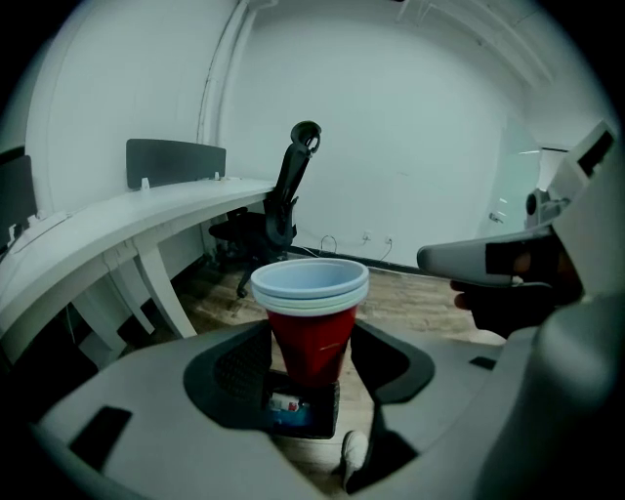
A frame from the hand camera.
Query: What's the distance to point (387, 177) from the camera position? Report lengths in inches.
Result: around 48.0in
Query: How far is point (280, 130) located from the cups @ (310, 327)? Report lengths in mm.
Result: around 1497mm
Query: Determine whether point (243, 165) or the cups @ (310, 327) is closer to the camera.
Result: the cups @ (310, 327)
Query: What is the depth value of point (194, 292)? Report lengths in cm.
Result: around 91.3cm
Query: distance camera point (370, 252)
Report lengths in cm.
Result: around 158.1cm
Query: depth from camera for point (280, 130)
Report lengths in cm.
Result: around 106.5cm
